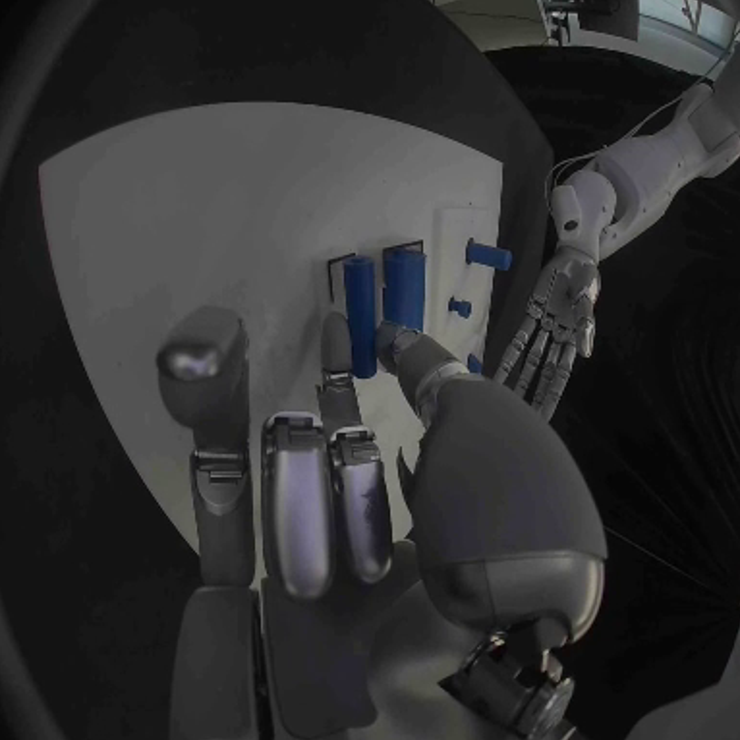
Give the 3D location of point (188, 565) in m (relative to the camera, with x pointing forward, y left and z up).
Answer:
(0.130, 0.123, -0.100)

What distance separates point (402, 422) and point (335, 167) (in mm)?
180

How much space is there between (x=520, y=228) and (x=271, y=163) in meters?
0.418

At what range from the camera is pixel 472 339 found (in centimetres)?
32.1

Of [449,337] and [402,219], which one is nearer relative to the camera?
[402,219]

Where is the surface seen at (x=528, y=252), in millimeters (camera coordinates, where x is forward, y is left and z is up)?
(442, -311, 195)

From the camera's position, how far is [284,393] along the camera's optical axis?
0.479 feet

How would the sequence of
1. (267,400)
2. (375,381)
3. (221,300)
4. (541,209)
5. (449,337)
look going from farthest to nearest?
(541,209)
(449,337)
(375,381)
(267,400)
(221,300)

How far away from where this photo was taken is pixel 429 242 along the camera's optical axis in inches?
7.96

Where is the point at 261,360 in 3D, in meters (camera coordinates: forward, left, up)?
(0.130, 0.056, 0.004)

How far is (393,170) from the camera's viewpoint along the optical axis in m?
0.155

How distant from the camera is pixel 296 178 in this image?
11.5 cm

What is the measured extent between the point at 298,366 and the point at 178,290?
72 millimetres

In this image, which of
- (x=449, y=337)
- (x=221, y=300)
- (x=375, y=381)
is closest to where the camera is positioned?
(x=221, y=300)

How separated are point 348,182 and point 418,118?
81 mm

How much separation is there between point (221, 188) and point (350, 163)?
73 millimetres

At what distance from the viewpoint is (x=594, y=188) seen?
0.227 m

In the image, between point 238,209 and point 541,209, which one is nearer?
point 238,209

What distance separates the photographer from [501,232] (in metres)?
0.315

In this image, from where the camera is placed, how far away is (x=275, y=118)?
0.097m

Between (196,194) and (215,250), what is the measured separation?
21mm

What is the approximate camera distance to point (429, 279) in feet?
0.708

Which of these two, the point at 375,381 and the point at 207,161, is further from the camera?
the point at 375,381
